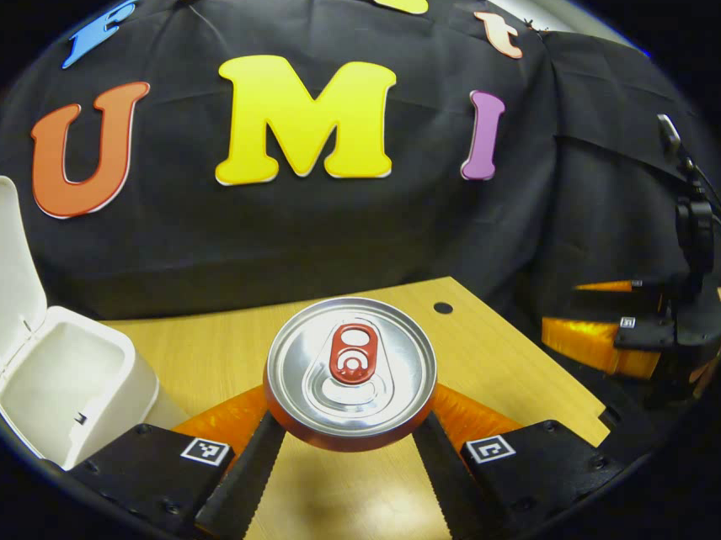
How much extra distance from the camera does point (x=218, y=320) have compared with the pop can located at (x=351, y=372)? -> 17 in
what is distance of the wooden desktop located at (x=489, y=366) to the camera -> 18 in
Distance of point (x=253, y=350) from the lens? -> 18 in
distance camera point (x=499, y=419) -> 3 in
